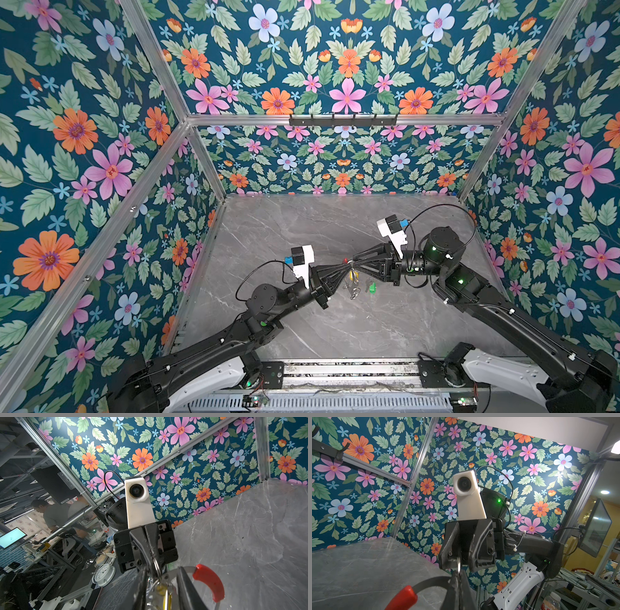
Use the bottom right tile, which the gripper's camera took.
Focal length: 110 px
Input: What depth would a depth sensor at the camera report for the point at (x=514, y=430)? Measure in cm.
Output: Close to 73.0 cm.
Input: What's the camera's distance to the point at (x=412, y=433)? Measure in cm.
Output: Depth: 68.7 cm.
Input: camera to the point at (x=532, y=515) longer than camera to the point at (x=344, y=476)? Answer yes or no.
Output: yes
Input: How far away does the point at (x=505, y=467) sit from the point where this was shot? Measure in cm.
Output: Its depth is about 67.5 cm.
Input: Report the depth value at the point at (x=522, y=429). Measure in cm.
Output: The point at (x=522, y=429) sits about 71.9 cm away.
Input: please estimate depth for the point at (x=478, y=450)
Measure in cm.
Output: It's 71.9 cm away.
